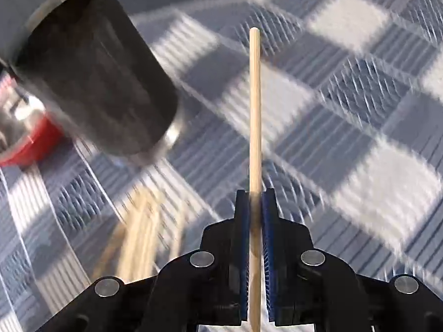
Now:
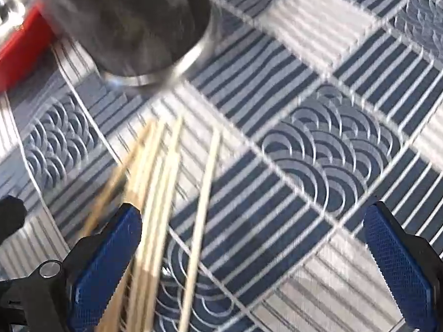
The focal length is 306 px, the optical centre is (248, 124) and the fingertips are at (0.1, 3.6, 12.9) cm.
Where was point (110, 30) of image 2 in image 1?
[98, 130]
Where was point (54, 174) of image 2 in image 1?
[77, 226]
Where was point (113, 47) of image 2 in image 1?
[105, 138]
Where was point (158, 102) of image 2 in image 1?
[145, 174]
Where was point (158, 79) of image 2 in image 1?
[143, 157]
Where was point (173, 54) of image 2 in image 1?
[152, 138]
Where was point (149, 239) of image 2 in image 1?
[143, 273]
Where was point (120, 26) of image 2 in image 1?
[106, 128]
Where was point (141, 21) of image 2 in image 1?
[119, 124]
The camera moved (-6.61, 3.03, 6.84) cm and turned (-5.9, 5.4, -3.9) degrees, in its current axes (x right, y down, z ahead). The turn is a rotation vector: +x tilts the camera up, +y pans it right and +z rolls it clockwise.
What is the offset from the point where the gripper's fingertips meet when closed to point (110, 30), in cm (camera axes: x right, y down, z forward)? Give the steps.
In image 1: (98, 130)
Lens distortion: too large to triangulate
Depth ≈ 16.1 cm
Right of the camera ≈ -8.1 cm
Down from the camera ≈ -5.5 cm
From the fingertips = (right, down, depth) - fingertips = (-8.1, -5.5, 16.1) - (0.1, 3.6, 12.9) = (-8.2, -9.1, 3.2) cm
Would closing now pinch that exact spot? no
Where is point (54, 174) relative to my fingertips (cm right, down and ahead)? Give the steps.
In image 1: (77, 226)
Lens distortion: too large to triangulate
Depth ≈ 20.5 cm
Right of the camera ≈ -15.4 cm
Down from the camera ≈ 3.9 cm
From the fingertips = (right, down, depth) - fingertips = (-15.4, 3.9, 20.5) - (0.1, 3.6, 12.9) = (-15.5, 0.3, 7.6) cm
Would closing now pinch that exact spot? no
